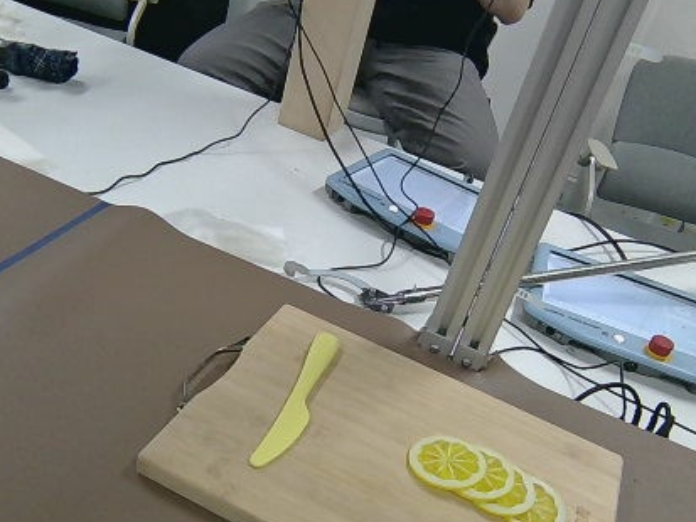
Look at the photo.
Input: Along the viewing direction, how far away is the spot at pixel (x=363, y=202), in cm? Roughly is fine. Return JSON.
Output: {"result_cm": 117}
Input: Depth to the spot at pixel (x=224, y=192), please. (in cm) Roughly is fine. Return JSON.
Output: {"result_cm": 114}
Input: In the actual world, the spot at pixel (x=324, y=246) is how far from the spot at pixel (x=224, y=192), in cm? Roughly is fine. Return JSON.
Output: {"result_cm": 18}
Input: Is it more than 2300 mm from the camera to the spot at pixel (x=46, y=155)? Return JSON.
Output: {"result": false}
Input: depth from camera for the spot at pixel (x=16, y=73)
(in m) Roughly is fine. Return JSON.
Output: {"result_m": 1.28}
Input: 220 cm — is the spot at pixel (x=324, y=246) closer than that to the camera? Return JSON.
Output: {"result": true}
